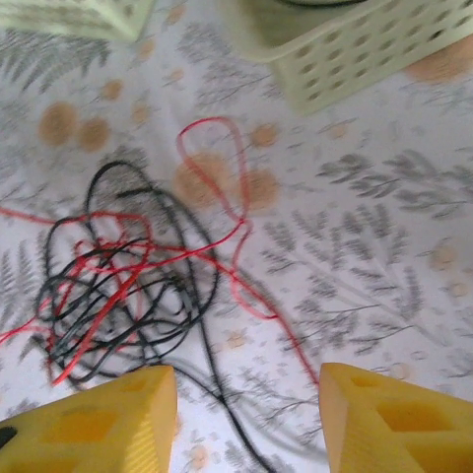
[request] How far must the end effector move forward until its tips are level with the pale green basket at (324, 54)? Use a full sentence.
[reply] The pale green basket at (324, 54) lies ahead of the gripper tips, along the gripper axis, by 5.5 inches.
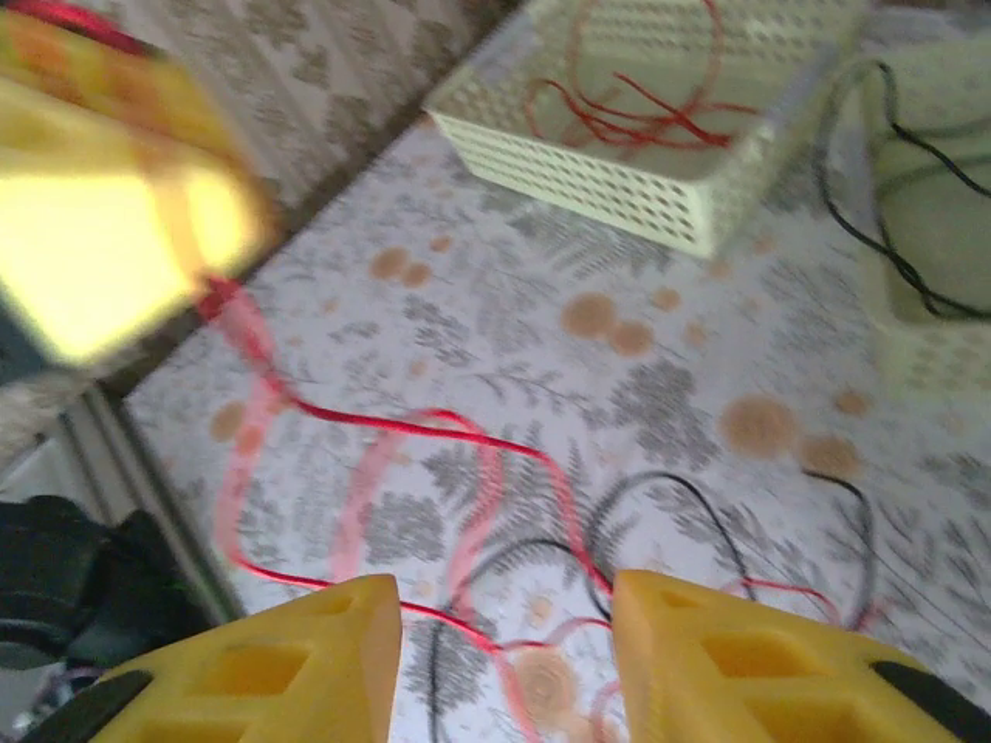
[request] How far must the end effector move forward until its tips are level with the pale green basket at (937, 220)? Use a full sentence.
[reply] The pale green basket at (937, 220) lies ahead of the gripper tips, along the gripper axis, by 12.4 inches.
